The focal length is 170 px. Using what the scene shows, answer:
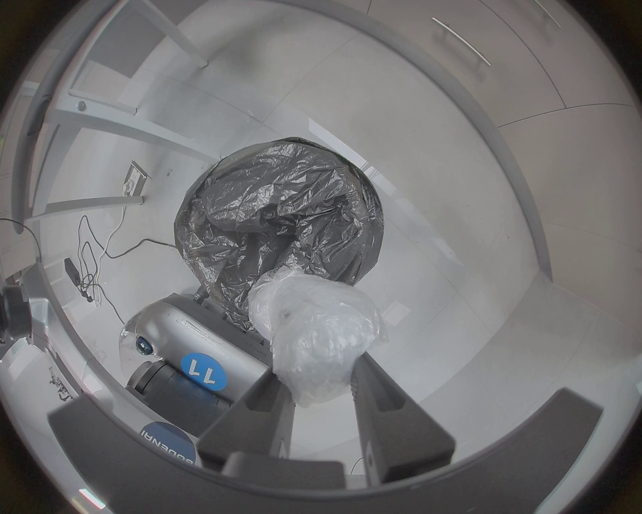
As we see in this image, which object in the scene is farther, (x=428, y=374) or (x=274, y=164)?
(x=428, y=374)

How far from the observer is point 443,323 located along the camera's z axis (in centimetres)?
54.5

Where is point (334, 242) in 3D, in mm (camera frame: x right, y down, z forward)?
(16, -18, 204)

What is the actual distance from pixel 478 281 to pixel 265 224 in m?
0.735

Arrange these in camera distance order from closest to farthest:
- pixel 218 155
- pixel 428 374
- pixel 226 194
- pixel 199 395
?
pixel 226 194 → pixel 199 395 → pixel 218 155 → pixel 428 374

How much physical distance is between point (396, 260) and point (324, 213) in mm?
349

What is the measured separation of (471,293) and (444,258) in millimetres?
223

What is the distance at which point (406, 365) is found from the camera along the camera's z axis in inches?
23.49

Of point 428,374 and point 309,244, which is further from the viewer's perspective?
point 428,374

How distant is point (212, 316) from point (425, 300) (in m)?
0.609

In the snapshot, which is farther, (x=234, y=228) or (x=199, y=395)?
(x=199, y=395)

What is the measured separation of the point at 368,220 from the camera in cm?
20.0

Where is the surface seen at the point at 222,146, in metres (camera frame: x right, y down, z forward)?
(-0.267, -0.302, 0.384)

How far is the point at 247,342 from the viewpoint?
1.081 ft

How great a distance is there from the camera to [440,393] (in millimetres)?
636

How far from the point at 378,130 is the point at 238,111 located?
0.382 metres

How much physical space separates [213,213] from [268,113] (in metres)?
0.379

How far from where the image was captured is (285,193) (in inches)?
7.04

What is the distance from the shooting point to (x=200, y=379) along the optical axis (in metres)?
0.263

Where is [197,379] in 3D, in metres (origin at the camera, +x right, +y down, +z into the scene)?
(-0.251, 0.248, 0.261)

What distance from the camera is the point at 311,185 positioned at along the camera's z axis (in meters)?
0.182

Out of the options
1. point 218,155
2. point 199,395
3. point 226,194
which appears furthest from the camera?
point 218,155

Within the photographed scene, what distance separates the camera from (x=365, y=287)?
1.630 feet
